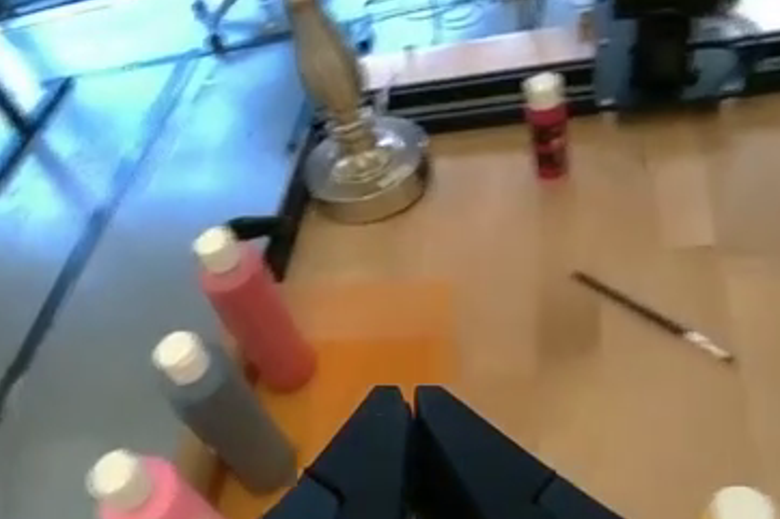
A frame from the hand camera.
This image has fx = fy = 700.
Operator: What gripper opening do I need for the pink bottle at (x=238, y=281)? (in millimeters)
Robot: 47 mm
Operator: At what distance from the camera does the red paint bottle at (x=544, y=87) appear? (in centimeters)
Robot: 60.5 cm
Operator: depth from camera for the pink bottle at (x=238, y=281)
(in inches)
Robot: 19.5 in
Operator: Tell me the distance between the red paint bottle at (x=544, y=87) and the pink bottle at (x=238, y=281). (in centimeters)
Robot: 32.2 cm
